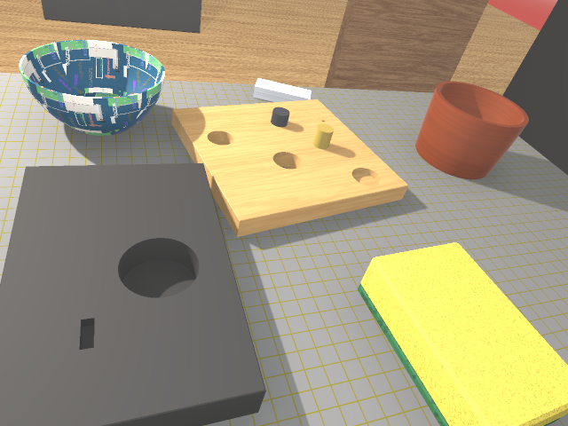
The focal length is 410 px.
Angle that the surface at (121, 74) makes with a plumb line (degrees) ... 29°
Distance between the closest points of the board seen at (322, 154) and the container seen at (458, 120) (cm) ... 7.0 cm
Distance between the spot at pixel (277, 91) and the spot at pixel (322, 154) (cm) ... 12.5 cm
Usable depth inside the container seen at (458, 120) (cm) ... 6.2 cm
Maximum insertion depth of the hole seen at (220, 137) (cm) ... 1.0 cm
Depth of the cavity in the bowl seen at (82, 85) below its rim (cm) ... 4.1 cm
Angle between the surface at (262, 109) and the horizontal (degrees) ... 0°
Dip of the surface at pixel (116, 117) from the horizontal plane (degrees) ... 66°
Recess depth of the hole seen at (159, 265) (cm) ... 2.0 cm
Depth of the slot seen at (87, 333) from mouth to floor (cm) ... 0.6 cm
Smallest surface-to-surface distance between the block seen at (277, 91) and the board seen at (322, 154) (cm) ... 0.5 cm
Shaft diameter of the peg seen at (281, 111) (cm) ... 1.6 cm
